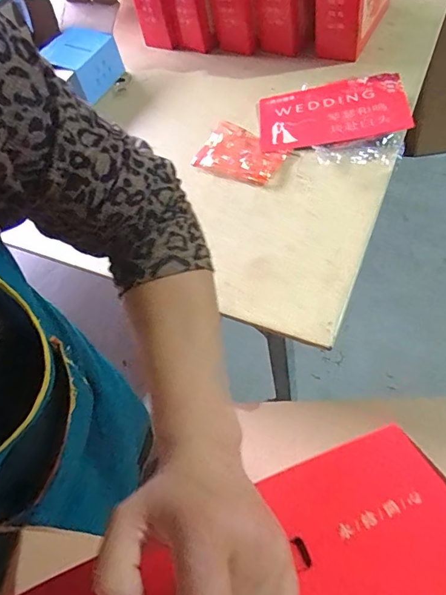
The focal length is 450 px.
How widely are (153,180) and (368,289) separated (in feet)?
4.329

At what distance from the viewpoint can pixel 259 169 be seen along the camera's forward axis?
0.911 meters

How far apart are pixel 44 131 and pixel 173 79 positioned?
105.6 centimetres

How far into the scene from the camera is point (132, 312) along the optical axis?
352 millimetres

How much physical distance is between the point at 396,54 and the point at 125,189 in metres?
1.176

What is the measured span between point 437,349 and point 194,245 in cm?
124.5

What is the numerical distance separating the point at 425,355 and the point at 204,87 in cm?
102.4

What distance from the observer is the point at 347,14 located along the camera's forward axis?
1.018m

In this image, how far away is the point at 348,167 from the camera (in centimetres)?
86.8

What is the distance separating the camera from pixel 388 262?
157.7 centimetres

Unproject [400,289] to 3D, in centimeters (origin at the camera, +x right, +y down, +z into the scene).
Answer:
(60.3, -3.3, 151.7)

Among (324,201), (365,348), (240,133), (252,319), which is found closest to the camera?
(252,319)

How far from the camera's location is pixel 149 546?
0.274 m

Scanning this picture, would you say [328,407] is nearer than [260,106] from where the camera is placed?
Yes

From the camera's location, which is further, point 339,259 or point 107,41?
point 107,41

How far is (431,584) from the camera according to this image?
11.56 inches

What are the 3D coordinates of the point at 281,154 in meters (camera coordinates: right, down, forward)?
(0.127, -0.310, 0.932)

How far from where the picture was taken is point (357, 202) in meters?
0.836

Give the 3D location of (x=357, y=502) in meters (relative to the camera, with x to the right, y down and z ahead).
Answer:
(0.095, 0.142, 0.331)

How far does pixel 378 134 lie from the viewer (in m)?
0.887

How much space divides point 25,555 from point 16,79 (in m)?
0.519

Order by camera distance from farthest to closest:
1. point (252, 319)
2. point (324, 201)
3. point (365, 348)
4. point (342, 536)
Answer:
1. point (365, 348)
2. point (324, 201)
3. point (252, 319)
4. point (342, 536)
